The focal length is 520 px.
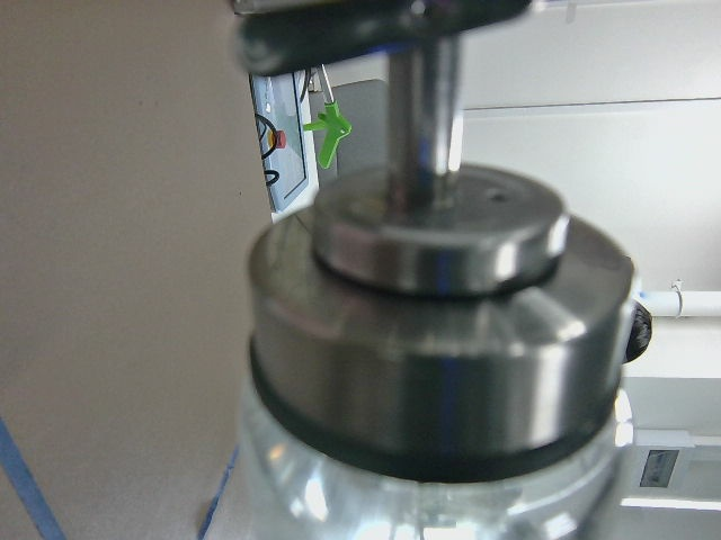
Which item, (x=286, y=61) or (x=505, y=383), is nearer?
(x=286, y=61)

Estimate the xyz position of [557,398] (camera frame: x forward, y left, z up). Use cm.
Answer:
(24.1, -9.0, -6.0)

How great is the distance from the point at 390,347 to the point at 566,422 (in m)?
0.107

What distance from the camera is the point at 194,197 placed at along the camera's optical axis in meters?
0.412

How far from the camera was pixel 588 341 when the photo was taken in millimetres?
261

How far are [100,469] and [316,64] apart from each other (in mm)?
254

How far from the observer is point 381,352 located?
206mm

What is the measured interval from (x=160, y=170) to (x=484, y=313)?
0.824 feet

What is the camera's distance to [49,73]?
0.844 feet

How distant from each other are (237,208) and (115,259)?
19.9 centimetres

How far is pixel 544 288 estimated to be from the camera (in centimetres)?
25.8

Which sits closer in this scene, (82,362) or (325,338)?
(325,338)

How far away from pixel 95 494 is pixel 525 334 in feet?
0.819

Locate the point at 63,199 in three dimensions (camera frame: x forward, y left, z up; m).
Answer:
(0.268, 0.153, 0.035)

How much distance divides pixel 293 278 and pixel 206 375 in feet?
0.731

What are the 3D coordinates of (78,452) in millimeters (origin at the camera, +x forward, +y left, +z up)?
(277, 151, -99)

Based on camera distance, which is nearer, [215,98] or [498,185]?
[498,185]

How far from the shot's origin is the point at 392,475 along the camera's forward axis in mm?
217

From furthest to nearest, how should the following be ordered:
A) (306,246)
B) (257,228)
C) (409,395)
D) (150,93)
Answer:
(257,228) > (150,93) > (306,246) > (409,395)

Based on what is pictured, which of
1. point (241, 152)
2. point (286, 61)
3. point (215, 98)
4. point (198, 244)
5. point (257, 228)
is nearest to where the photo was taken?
point (286, 61)

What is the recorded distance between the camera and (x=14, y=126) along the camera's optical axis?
23.6 centimetres

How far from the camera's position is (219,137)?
460mm

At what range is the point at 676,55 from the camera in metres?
2.115
